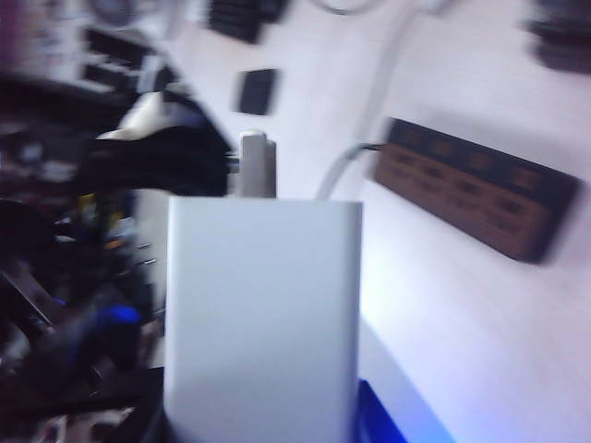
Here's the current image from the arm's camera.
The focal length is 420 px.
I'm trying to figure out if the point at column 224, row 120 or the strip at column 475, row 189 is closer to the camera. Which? The strip at column 475, row 189.
